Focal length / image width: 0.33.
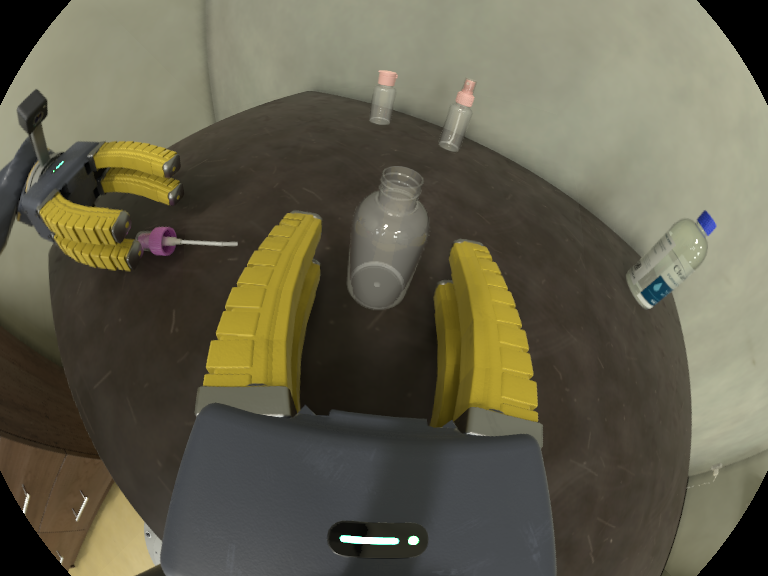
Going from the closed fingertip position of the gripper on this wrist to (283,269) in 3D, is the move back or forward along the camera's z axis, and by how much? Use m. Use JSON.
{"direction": "back", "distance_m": 0.054}

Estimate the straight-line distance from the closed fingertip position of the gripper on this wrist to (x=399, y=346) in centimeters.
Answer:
5.3

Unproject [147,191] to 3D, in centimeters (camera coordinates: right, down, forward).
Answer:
(-20.7, -8.4, 14.4)

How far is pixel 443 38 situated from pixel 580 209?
0.368 m

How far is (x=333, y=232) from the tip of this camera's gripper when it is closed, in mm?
74

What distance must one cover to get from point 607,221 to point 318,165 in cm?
48.5

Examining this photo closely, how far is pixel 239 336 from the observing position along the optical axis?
0.216ft

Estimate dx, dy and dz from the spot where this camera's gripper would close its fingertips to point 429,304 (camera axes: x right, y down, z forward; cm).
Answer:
(3.2, 2.7, 3.1)

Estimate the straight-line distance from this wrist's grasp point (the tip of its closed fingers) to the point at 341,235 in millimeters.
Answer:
69

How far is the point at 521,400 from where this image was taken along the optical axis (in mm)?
64

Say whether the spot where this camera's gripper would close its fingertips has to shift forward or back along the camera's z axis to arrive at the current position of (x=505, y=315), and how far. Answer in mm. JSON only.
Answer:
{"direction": "back", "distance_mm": 54}

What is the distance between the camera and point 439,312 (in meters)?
0.142

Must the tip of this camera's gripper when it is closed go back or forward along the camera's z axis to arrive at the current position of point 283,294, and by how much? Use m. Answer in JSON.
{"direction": "back", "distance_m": 0.063}

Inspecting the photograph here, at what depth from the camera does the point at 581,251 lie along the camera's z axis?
0.847 feet

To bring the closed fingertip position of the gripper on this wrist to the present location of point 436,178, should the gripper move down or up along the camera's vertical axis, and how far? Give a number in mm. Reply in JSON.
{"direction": "up", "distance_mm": 112}

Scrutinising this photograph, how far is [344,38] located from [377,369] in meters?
0.574

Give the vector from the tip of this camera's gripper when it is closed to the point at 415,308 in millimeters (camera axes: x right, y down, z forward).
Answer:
(22, 29, 27)

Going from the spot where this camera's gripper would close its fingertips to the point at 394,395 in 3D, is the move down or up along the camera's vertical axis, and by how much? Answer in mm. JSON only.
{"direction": "down", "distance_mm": 77}

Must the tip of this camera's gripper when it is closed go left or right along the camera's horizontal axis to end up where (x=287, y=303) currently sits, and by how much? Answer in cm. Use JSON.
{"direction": "left", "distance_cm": 3.1}

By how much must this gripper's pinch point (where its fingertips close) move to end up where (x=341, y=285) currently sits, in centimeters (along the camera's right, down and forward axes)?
(-2.9, 1.3, 2.8)
